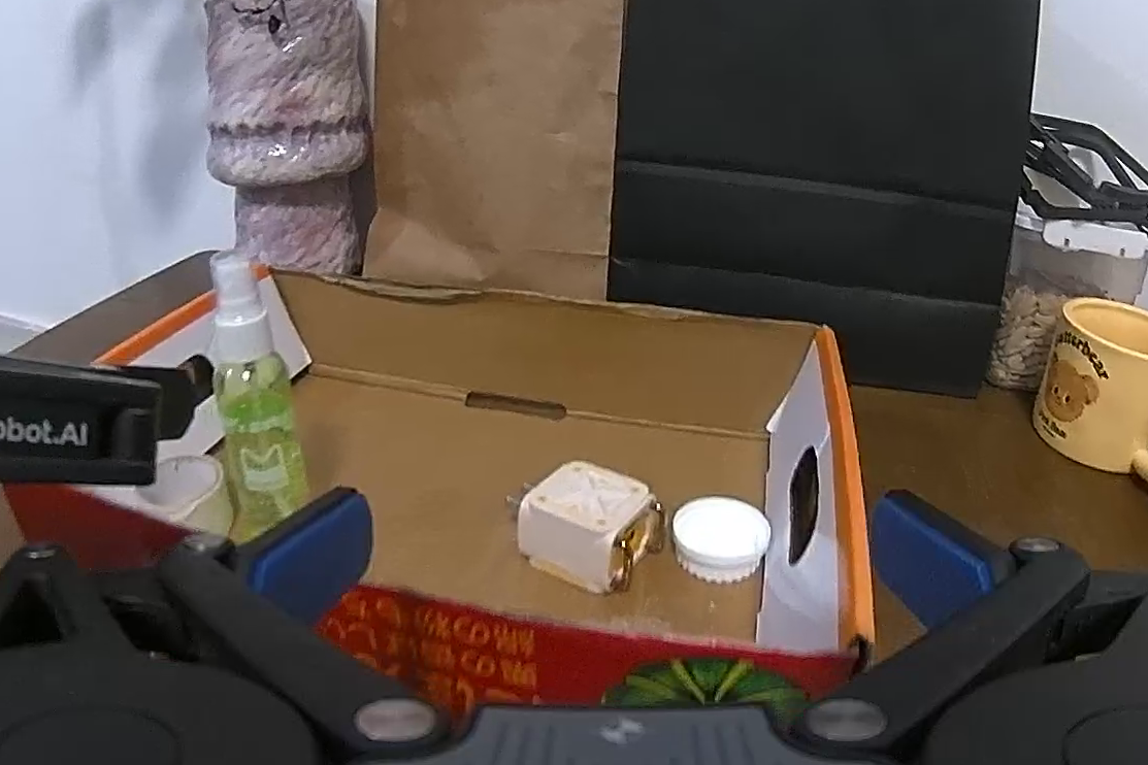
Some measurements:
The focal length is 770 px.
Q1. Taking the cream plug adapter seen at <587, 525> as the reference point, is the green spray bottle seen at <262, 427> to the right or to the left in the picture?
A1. left

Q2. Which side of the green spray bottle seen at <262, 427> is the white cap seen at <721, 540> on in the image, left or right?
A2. right

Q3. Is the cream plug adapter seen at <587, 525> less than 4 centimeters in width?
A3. no

